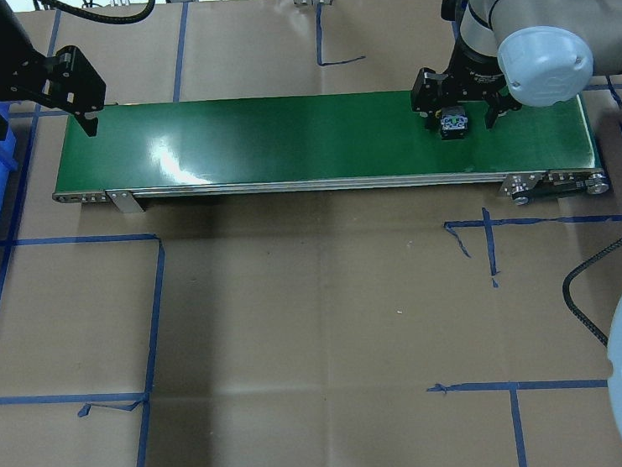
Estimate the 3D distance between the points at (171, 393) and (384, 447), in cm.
29.3
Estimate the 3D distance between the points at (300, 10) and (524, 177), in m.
0.503
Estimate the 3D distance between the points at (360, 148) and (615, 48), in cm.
39.0
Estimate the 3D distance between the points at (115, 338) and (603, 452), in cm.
66.7
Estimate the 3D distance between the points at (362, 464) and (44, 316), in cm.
49.8
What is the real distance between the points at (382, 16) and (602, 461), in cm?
78.1
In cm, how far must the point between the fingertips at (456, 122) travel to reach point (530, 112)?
11.9
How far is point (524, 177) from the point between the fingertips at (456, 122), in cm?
12.6
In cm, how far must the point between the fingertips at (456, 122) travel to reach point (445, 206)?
12.8
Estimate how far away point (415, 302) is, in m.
0.831
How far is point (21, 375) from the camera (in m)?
0.819
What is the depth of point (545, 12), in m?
0.530
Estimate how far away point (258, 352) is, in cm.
81.4
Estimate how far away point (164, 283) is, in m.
0.865
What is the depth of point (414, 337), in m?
0.810
